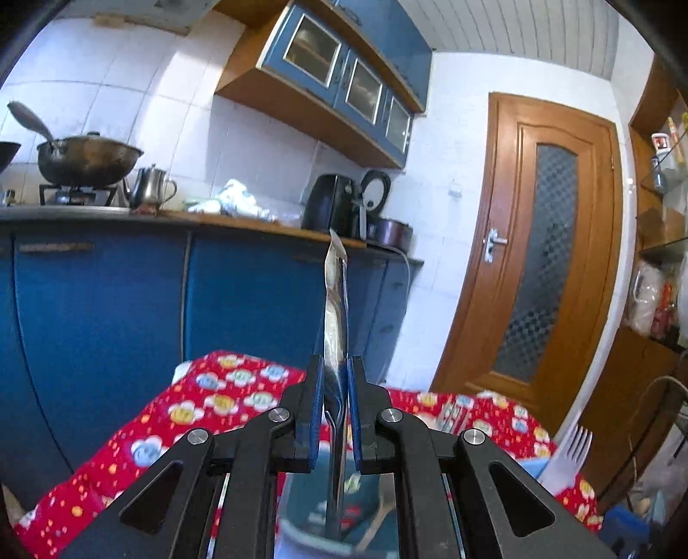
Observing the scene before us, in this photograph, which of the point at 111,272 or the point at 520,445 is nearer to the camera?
the point at 520,445

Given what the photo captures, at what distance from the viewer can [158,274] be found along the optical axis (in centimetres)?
42.3

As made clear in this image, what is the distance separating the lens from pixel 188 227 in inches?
17.60

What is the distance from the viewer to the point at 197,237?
1.542ft

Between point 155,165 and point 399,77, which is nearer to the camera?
point 155,165

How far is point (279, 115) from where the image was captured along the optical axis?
0.982 m

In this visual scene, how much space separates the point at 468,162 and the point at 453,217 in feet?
1.152

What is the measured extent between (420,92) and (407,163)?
0.497 metres

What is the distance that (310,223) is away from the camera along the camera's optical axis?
1146mm

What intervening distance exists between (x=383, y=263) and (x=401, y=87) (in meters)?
1.017

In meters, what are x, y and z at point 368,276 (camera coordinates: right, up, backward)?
(0.120, 0.071, -1.055)

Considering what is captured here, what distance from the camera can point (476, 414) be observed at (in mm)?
357

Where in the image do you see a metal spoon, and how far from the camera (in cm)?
[336,310], 12.5 cm

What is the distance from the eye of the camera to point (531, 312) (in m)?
1.093

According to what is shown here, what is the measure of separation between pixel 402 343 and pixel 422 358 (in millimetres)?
153

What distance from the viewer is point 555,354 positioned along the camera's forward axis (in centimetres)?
101.2

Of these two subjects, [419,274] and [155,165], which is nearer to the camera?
[155,165]

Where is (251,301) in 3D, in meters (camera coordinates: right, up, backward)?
(-0.213, -0.017, -0.631)
